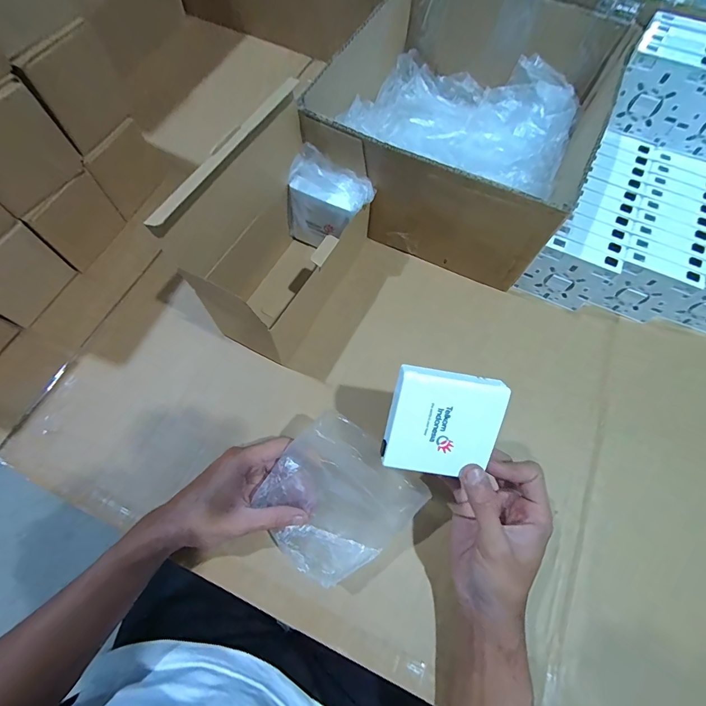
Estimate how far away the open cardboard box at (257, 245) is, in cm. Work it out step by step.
Edges: (145, 227), (296, 80)
Physical span ≈ 22.9 cm
Span in the image = √((296 − 145)² + (227 − 80)²) = 211 px
Focal length ≈ 370 px
Distance = focal length × physical span ÷ span in the image = 370 × 22.9 ÷ 211 = 40.2 cm
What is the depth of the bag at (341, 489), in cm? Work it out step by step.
Edges: (378, 444), (283, 554)
Physical span ≈ 13.4 cm
Span in the image = √((378 − 283)² + (554 − 444)²) = 145 px
Distance = focal length × physical span ÷ span in the image = 370 × 13.4 ÷ 145 = 34.2 cm
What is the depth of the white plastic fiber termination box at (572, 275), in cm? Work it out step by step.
Edges: (528, 266), (605, 296)
Physical span ≈ 10.0 cm
Span in the image = √((605 − 528)² + (296 − 266)²) = 83 px
Distance = focal length × physical span ÷ span in the image = 370 × 10.0 ÷ 83 = 44.6 cm
